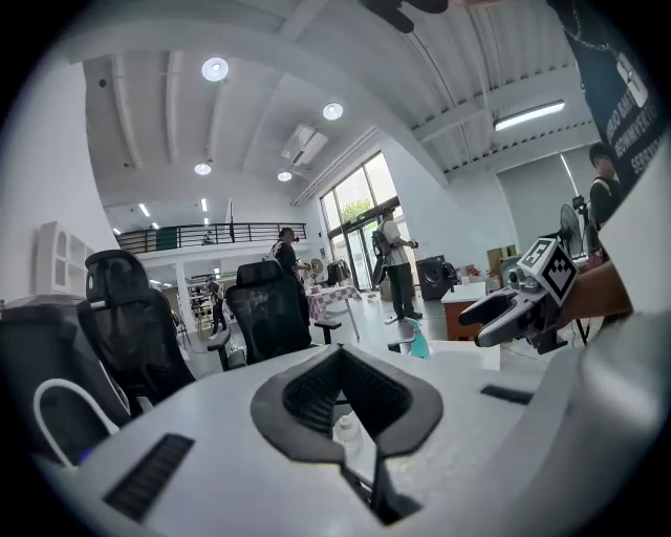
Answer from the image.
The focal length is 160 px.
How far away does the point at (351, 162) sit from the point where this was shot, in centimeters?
Approximately 482.8 centimeters.

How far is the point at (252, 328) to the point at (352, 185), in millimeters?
About 5672 millimeters.

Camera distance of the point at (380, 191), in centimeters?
463.6 centimeters, roughly.

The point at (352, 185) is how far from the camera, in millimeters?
5350 millimeters.

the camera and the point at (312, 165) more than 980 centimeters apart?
no

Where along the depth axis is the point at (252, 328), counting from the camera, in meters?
The depth is 0.967 meters.

